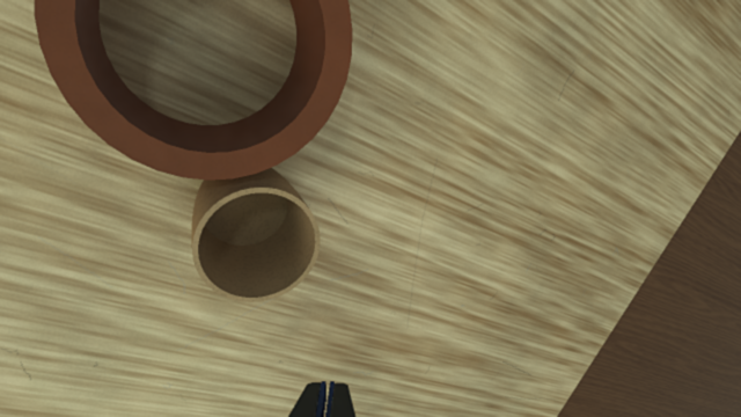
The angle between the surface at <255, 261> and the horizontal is 86°.
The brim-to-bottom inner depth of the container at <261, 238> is 0.045 m.
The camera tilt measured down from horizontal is 60°.
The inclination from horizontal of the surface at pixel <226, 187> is 89°.
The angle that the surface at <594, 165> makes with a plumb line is 90°.
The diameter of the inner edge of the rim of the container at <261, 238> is 0.044 m.
